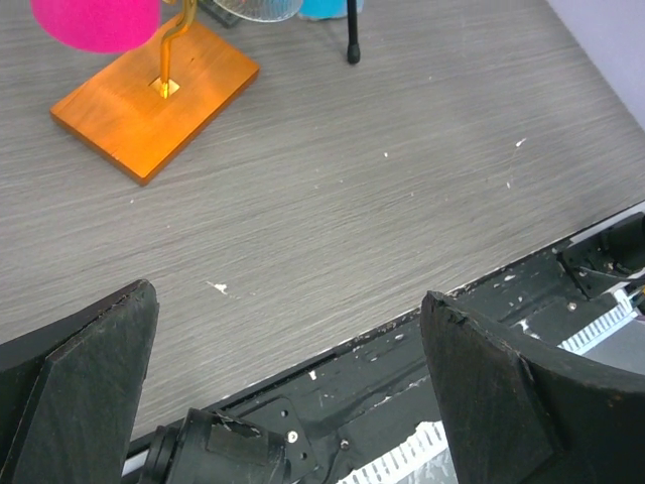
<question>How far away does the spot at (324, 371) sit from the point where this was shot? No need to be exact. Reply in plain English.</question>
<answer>It's about 43 cm away.</answer>
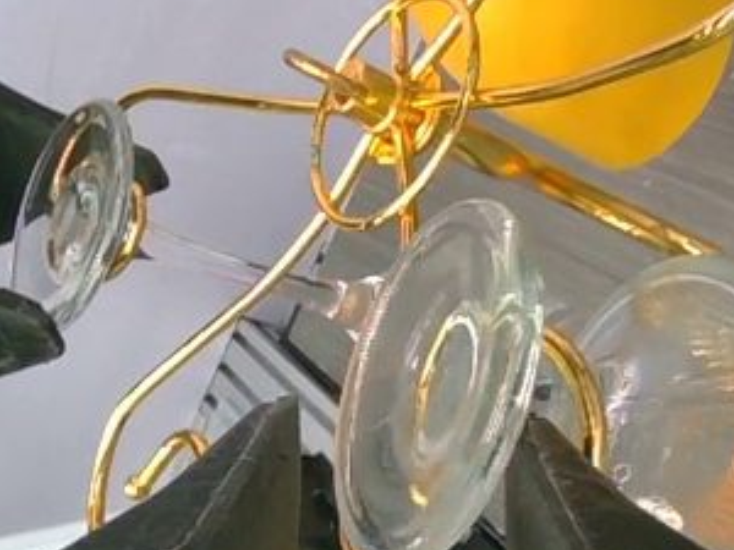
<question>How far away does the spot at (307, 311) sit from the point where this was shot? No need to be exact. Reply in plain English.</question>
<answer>It's about 83 cm away.</answer>
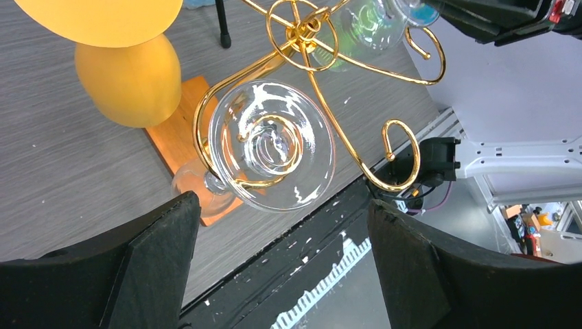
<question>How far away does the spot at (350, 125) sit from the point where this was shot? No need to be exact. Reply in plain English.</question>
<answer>It's about 64 cm away.</answer>
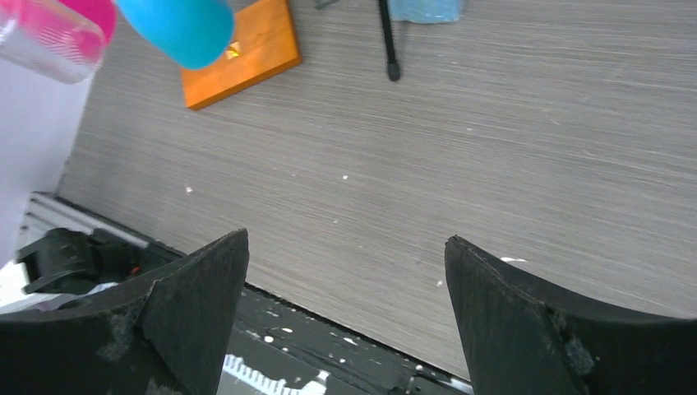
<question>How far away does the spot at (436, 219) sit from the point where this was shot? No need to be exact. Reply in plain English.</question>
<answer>It's about 45 cm away.</answer>
